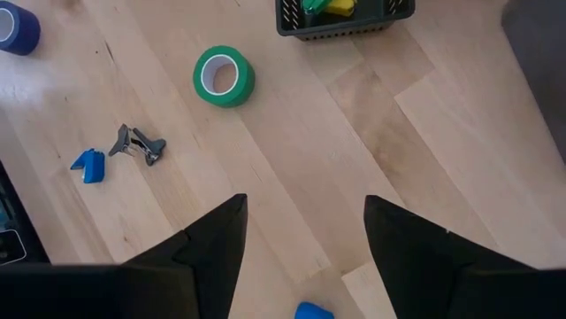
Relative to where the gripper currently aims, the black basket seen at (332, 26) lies 3.3 cm to the right and 7.5 cm up.
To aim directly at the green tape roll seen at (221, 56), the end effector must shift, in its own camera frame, up.
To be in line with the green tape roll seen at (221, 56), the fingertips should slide 7.4 cm to the left.
